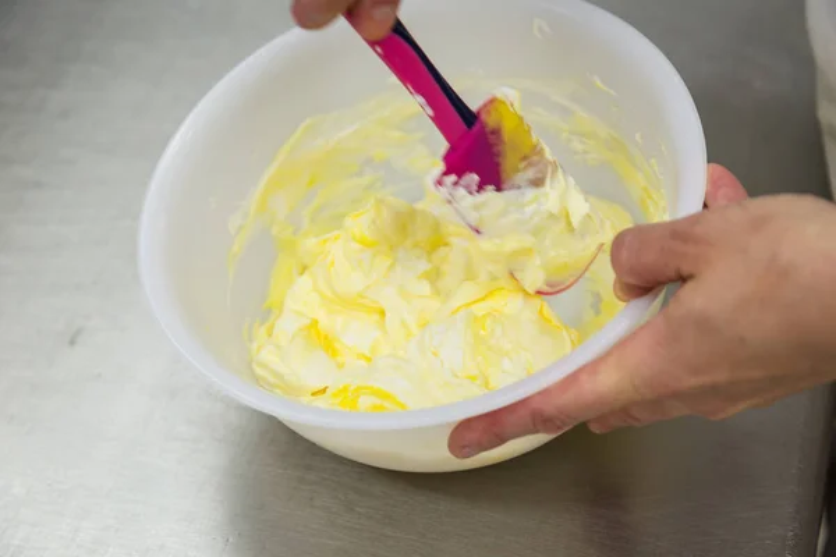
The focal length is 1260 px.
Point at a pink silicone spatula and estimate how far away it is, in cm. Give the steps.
Location: (466, 127)
Edge pixels: (349, 18), (583, 275)
Size in pixels = √((583 - 349)² + (275 - 18)²) = 348 px
Physical size ≈ 16.5 cm
Distance = focal length · physical size / size in pixels = 1260 · 16.5 / 348 = 59.7 cm
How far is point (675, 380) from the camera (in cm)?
48.9
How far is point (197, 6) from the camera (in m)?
0.832
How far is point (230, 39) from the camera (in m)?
0.804
